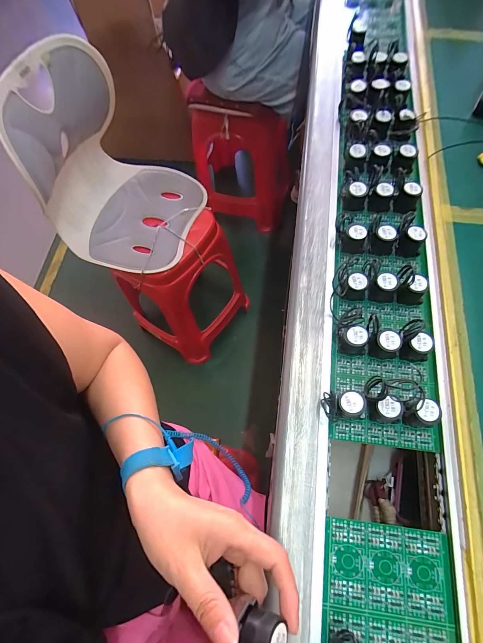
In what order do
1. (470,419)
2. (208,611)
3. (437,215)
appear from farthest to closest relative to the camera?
1. (437,215)
2. (470,419)
3. (208,611)

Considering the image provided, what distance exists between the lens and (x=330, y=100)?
47.8 centimetres

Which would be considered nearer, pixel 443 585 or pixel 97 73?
pixel 443 585

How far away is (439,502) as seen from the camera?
0.250 m

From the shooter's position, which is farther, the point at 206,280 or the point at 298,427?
the point at 206,280

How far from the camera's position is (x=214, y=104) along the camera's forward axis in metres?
1.116

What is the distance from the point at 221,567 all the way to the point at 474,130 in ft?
1.905

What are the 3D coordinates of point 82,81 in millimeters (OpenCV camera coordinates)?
(-352, -519, 756)

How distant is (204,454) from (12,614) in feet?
0.957

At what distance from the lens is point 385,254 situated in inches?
14.58

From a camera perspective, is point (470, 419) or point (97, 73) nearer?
point (470, 419)

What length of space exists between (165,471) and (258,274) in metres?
1.278

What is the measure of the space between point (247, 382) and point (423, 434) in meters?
0.833

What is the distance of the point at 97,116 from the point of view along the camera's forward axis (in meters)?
0.816

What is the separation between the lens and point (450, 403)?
11.04 inches

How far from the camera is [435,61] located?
1.646 ft

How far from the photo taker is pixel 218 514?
0.196 metres

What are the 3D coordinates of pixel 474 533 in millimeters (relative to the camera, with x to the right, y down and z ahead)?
(197, 180, 224)

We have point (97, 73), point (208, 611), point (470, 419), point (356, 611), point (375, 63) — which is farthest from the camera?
point (97, 73)

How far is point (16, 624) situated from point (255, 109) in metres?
1.259

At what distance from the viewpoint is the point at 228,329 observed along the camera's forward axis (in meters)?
1.190

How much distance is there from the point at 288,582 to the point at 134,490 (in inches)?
5.14

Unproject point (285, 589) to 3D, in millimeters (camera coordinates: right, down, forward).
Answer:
(28, 172, 167)
